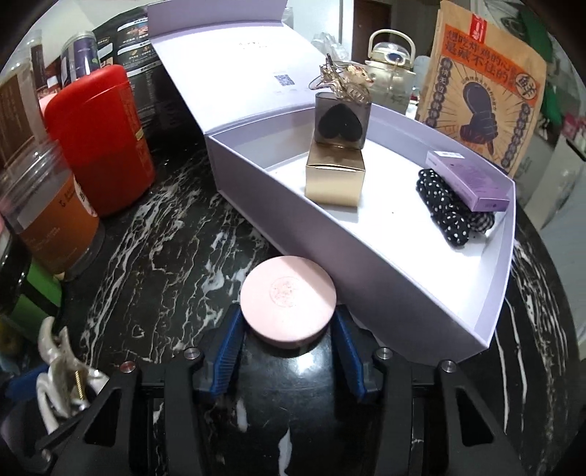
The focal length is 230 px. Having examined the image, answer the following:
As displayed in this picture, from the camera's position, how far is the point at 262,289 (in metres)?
0.12

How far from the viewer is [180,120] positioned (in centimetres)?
25.3

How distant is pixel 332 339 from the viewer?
11.8 cm

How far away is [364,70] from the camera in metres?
0.12

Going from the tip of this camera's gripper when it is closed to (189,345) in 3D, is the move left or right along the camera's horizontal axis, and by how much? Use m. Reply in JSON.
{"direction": "left", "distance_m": 0.059}

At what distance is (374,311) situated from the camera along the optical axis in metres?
0.10

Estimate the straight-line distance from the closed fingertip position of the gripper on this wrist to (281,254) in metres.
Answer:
0.04

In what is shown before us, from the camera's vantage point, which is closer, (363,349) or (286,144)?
(363,349)

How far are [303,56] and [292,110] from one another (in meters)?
0.12

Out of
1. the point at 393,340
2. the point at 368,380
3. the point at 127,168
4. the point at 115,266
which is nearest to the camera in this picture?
the point at 368,380

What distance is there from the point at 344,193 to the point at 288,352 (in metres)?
0.12

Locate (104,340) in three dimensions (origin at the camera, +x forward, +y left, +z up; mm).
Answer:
(110, 130, -64)

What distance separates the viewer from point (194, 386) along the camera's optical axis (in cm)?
6.3

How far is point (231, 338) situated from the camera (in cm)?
9.3

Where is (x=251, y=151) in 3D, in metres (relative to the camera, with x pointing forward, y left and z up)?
(0.195, 0.035, 0.092)

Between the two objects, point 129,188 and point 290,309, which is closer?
point 290,309

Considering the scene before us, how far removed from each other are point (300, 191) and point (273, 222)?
2.60 inches

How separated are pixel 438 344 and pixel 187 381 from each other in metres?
0.10

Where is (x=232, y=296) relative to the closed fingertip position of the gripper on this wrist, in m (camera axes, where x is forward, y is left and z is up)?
(0.007, 0.036, 0.007)

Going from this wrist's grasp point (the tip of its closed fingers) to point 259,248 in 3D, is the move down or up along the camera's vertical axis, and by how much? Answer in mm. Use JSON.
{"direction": "up", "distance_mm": 38}

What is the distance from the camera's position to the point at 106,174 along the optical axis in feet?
0.51

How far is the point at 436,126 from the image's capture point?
7.86 inches

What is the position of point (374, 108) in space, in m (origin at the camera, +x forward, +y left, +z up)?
(0.239, -0.113, 0.187)

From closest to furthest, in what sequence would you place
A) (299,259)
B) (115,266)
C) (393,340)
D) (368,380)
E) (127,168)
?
(368,380), (393,340), (299,259), (115,266), (127,168)

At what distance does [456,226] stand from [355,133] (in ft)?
0.37

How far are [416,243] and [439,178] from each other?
8.0 centimetres

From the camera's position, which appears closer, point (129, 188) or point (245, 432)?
point (245, 432)
